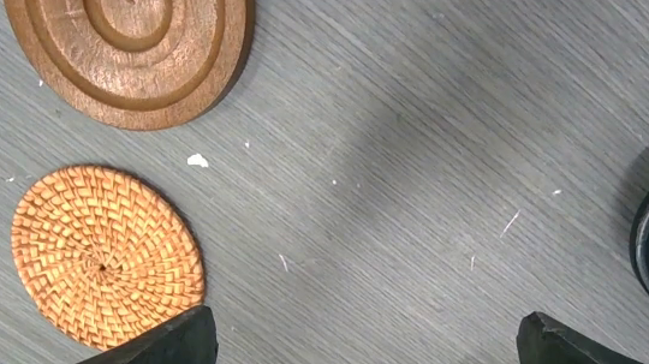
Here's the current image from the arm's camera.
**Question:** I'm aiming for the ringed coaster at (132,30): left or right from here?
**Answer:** Left

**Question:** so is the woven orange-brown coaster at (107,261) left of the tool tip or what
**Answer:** Yes

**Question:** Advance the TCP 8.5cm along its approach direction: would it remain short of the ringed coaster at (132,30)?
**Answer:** Yes

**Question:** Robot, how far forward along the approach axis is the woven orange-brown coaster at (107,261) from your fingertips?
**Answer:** 94mm

